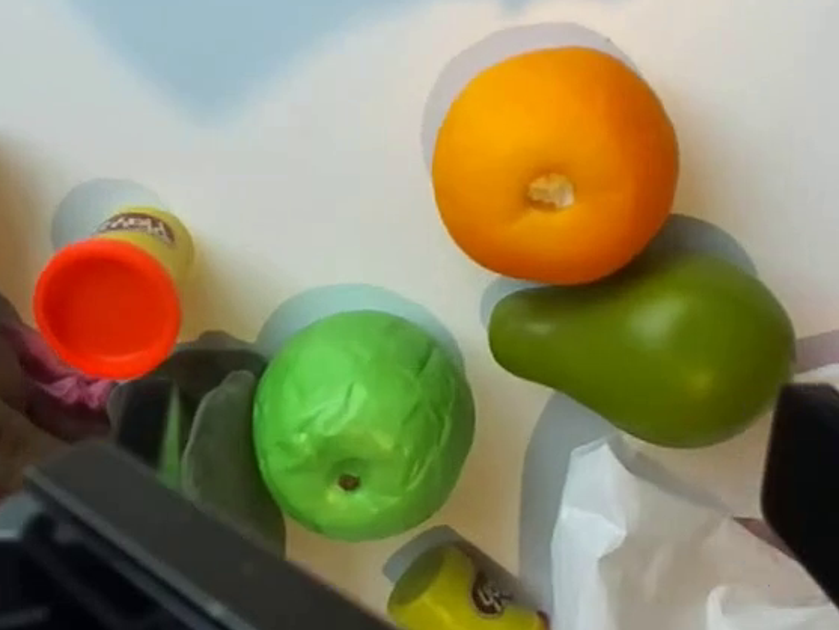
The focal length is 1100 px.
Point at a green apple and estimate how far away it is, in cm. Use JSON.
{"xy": [362, 424], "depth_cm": 36.5}
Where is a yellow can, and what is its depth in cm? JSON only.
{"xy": [461, 605], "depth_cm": 43.1}
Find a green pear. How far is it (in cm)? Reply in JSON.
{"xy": [665, 351], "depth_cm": 35.0}
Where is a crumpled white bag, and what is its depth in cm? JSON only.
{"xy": [678, 559], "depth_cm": 39.0}
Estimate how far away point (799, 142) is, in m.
0.369
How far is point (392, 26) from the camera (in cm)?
37.7
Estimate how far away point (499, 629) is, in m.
0.430
